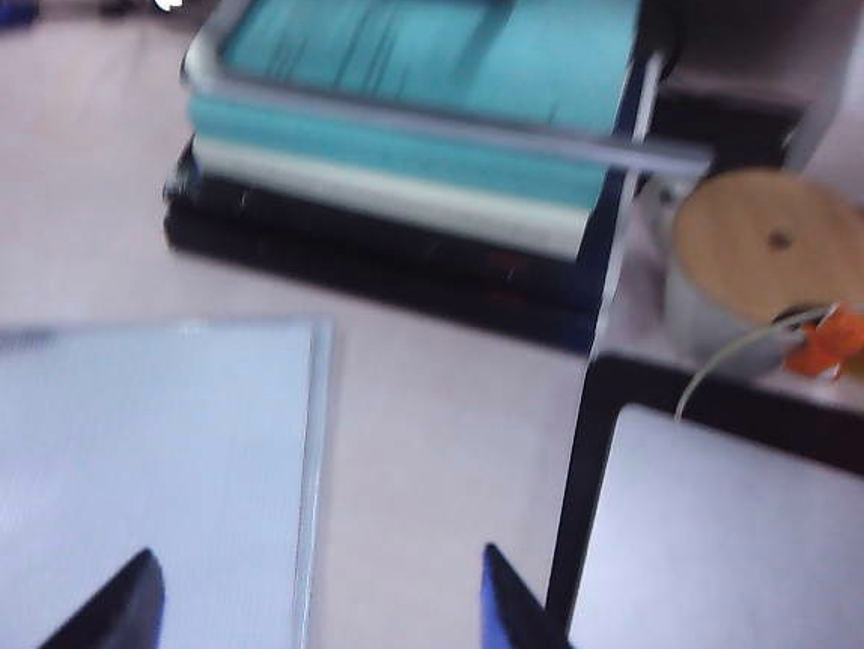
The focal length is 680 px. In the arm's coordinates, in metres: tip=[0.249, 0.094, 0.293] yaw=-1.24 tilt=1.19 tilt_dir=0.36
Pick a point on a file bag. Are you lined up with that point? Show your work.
File bag: at (98, 457)
Spot straight below the gripper: below the picture
Offset right in the picture ≈ -0.184 m
Offset up in the picture ≈ 0.128 m
Picture right, in the arm's axes = (cos(yaw), sin(yaw)) = (cos(-1.24), sin(-1.24)) = (0.325, -0.946)
Picture up, in the arm's axes = (-sin(yaw), cos(yaw)) = (0.946, 0.325)
Move = offset right * picture right + offset up * picture up = -0.184 * (0.325, -0.946) + 0.128 * (0.946, 0.325) = (0.061, 0.216) m
Goal = tip + move = (0.249, 0.094) + (0.061, 0.216) = (0.310, 0.310) m
Length of the move = sqrt(0.061^2 + 0.216^2) = 0.224 m
Lined up (within 0.02 m)? 0.224 >= 0.02, so no
